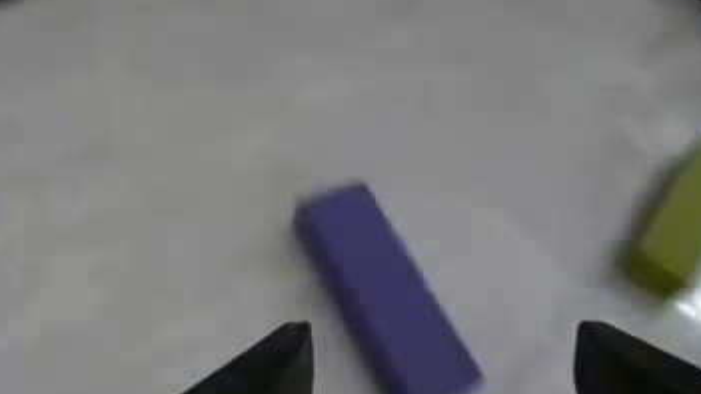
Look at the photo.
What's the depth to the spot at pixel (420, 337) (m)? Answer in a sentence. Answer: In this image, the depth of the spot at pixel (420, 337) is roughly 0.187 m.
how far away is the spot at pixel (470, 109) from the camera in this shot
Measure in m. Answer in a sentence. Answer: Judging by eye, the spot at pixel (470, 109) is 0.269 m from the camera.
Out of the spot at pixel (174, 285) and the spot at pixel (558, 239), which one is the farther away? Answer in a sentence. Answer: Comparing how far the spot at pixel (174, 285) and the spot at pixel (558, 239) are from the camera, the farther is the spot at pixel (558, 239).
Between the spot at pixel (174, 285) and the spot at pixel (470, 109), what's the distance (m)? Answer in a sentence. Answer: The distance separating the spot at pixel (174, 285) and the spot at pixel (470, 109) is roughly 0.139 m.
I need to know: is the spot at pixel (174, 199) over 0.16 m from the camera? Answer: Yep.
